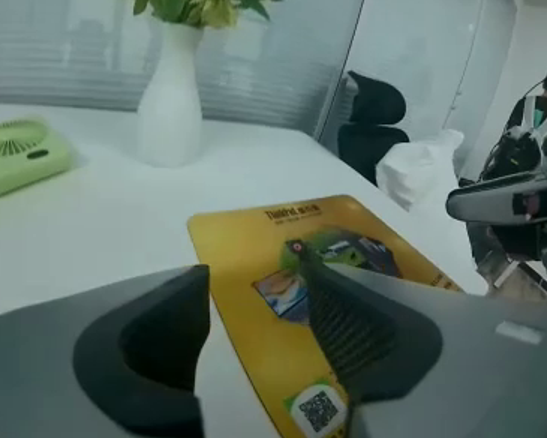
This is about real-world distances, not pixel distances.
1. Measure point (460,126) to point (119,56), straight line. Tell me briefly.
As the crow flies, point (460,126) to point (119,56) is 215.6 centimeters.
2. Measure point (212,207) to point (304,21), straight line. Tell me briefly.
As the crow flies, point (212,207) to point (304,21) is 59.3 centimeters.
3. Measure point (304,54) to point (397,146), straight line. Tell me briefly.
As the crow flies, point (304,54) to point (397,146) is 38.5 centimeters.
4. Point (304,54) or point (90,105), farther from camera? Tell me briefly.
For point (304,54) versus point (90,105), the deeper object is point (304,54).
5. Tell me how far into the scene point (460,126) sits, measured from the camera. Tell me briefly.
The photo places point (460,126) at a depth of 140.6 centimeters.
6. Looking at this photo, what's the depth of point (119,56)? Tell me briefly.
Along the camera's viewing axis, point (119,56) is 35.1 centimeters out.
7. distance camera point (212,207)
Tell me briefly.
The range from the camera to point (212,207) is 27.0 centimeters.
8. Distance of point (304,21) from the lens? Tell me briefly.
Looking through the camera, point (304,21) is about 47.3 centimeters away.
